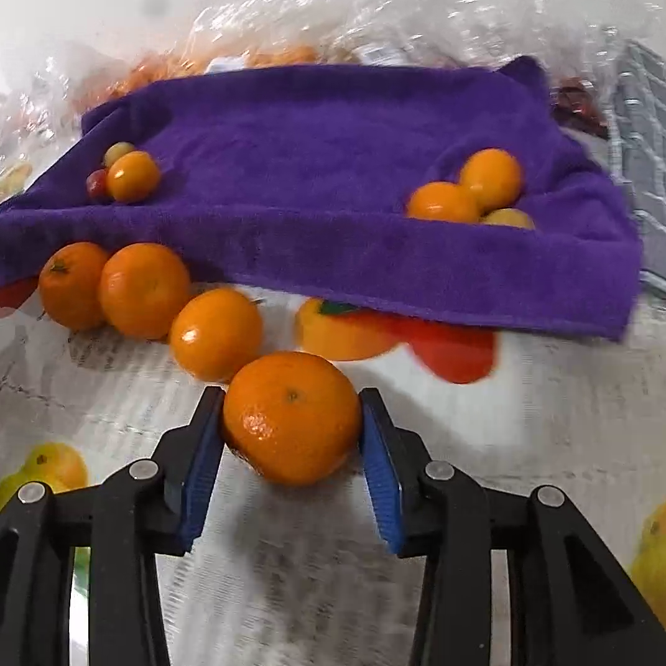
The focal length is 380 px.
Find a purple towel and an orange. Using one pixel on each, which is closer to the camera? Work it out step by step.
Purple towel: at (314, 140), depth ≈ 24.7 cm
Orange: at (292, 418), depth ≈ 9.8 cm
Depths: 9.8 < 24.7
Answer: orange
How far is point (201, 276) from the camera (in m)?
0.171
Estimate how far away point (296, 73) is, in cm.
27.9
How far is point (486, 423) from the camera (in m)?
0.116
